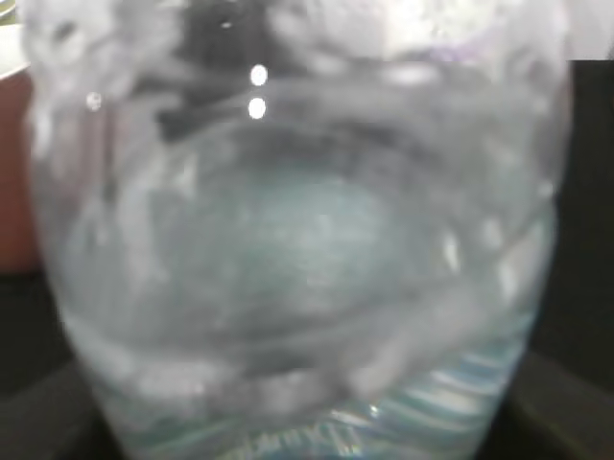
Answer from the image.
Input: How far away does the spot at (596, 249) sit from the point where this was shot?
[A] 3in [B] 5in [C] 2in [D] 9in
Output: [D] 9in
